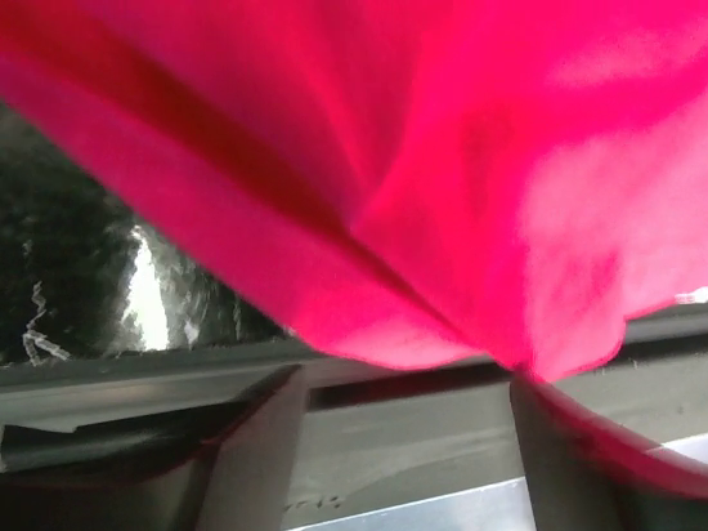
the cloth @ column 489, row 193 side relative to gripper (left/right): Right
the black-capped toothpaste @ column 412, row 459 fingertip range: Not in frame
